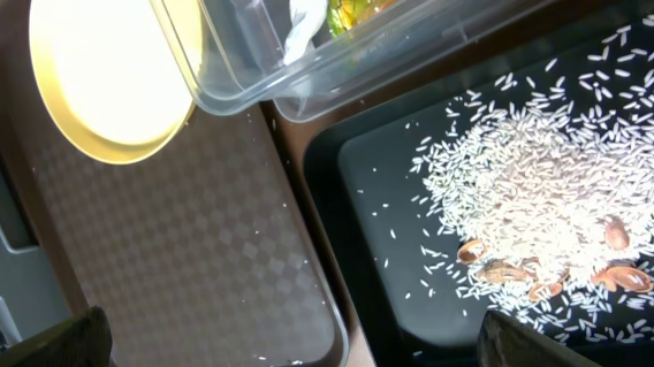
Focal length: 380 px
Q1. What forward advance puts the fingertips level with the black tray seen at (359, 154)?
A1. 16.6 centimetres

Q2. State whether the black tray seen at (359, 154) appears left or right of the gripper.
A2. right

